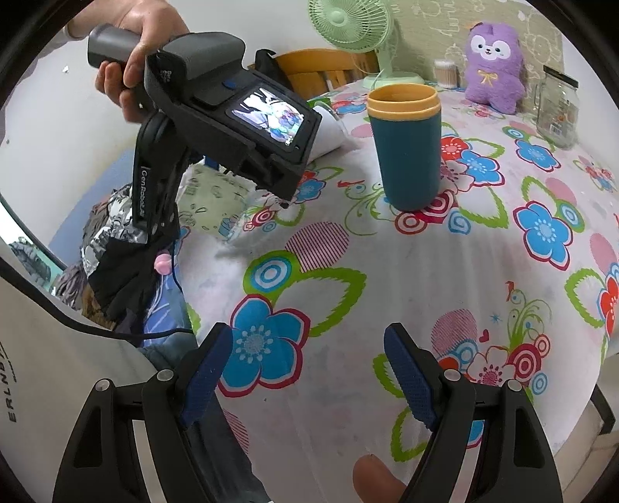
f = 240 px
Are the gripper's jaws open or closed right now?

The jaws are open, with a wide gap between them.

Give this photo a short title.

Gripper over a flowery tablecloth

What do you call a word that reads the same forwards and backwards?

A palindrome

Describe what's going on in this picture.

A gripper's two dark jaws reach toward a table covered with a bright floral cloth. On the table are a dark teal cup with an orange-tan rim, a purple plush toy, a glass jar and a green fan. At the left, a hand holds a second black device with a small screen, near a pile of clothes and fabric.

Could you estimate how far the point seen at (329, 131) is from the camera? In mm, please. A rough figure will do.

262 mm

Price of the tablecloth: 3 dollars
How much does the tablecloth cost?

The tablecloth costs 3 dollars.

